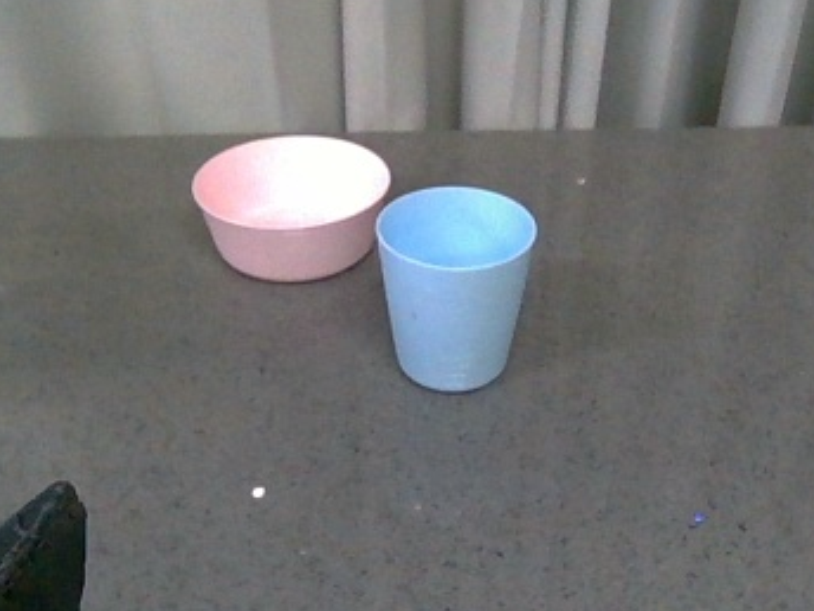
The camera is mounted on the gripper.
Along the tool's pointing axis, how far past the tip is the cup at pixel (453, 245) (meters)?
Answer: 0.367m
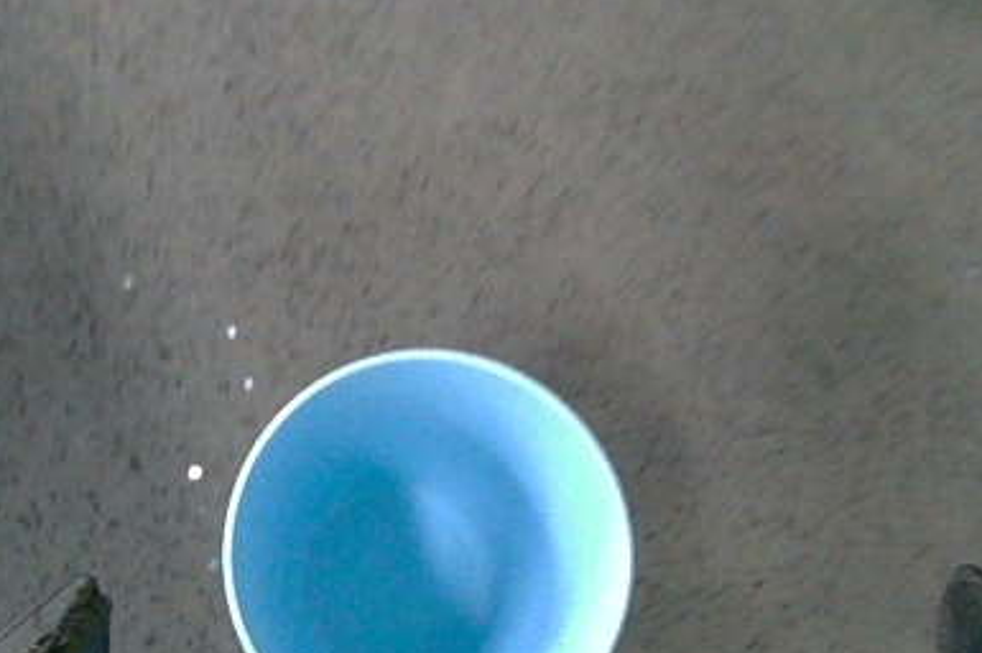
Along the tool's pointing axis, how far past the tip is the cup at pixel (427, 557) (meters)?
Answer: 0.142m
